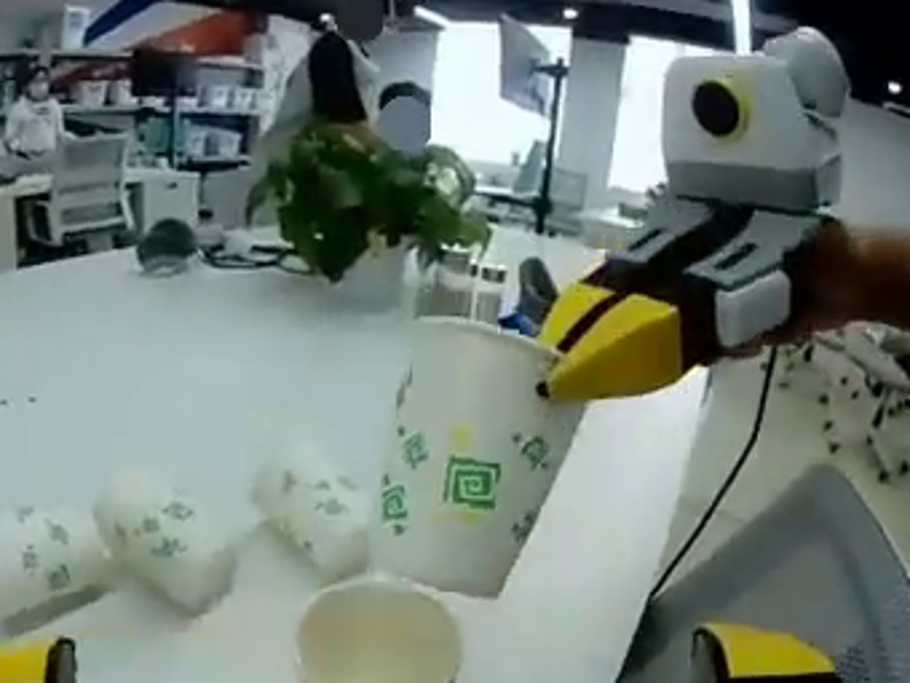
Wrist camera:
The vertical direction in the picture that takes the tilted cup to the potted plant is up.
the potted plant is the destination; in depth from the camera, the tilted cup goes farther
